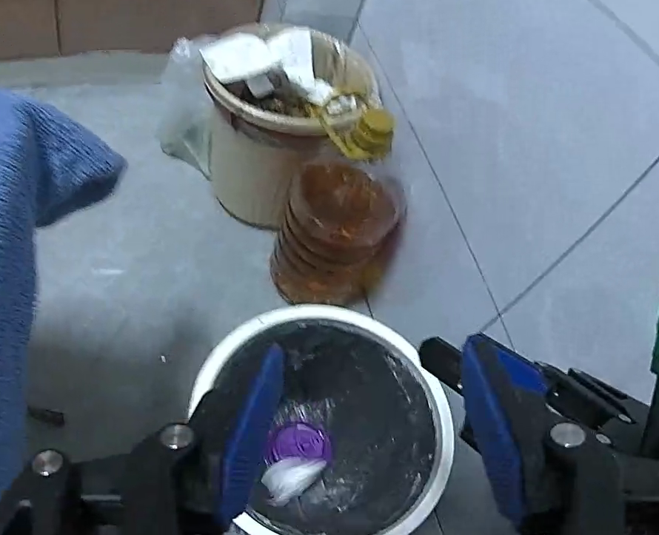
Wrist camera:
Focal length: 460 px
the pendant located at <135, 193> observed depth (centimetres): no pendant in view
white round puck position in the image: can't see any white round puck
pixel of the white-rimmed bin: <438, 442>
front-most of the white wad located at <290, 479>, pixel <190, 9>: white wad located at <290, 479>
